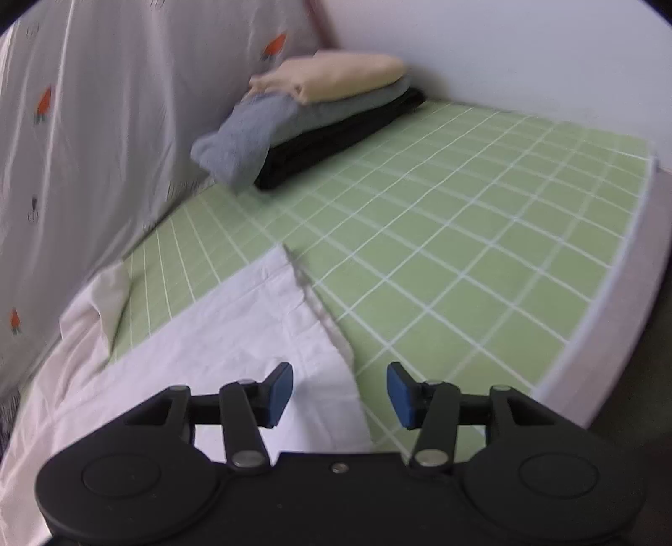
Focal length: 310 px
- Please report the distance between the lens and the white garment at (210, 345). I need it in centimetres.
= 25.8
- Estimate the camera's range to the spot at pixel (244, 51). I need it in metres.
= 0.432
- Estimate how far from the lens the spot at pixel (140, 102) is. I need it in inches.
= 15.6
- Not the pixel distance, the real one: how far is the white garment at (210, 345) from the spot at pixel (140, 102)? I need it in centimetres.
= 48.0
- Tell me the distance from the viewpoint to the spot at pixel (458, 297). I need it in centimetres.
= 20.7
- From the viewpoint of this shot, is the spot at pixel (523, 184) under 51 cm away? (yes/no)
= Yes
